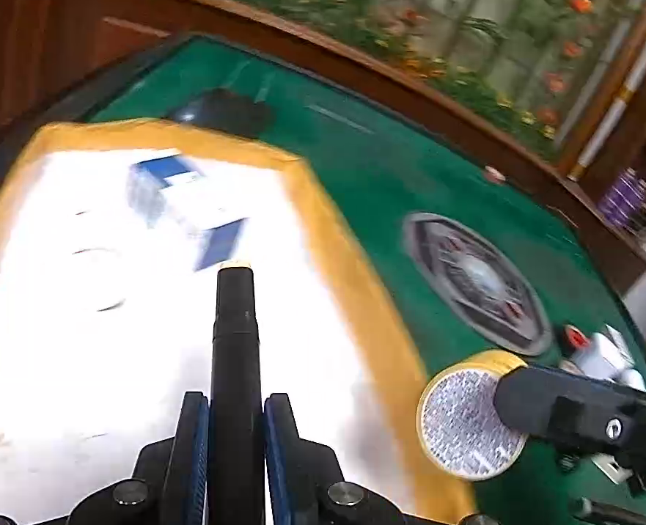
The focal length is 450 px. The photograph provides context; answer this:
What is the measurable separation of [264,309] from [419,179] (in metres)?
0.37

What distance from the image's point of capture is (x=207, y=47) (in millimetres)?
619

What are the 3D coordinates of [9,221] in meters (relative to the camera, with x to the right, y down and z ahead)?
(-0.158, -0.024, 0.189)

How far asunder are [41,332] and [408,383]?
16.6 cm

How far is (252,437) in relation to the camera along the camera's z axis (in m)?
0.10

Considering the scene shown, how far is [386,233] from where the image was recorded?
397 mm

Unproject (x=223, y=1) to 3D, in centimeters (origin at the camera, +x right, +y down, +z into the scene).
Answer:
(-25.4, -77.2, 114.1)

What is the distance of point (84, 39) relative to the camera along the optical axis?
45.38 inches

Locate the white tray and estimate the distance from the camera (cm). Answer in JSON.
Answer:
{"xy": [64, 369], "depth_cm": 16.1}

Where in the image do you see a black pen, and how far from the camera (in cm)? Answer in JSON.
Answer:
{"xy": [236, 339], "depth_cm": 13.1}

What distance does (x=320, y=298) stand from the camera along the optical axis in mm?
269

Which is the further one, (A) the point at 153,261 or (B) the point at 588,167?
(B) the point at 588,167

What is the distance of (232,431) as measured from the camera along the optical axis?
0.10 metres

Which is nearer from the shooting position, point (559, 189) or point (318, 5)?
point (318, 5)

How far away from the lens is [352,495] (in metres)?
0.08

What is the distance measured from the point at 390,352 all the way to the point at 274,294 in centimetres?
8.2

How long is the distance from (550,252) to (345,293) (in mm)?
512

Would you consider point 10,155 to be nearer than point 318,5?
Yes

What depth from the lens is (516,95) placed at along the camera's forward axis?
1430 millimetres
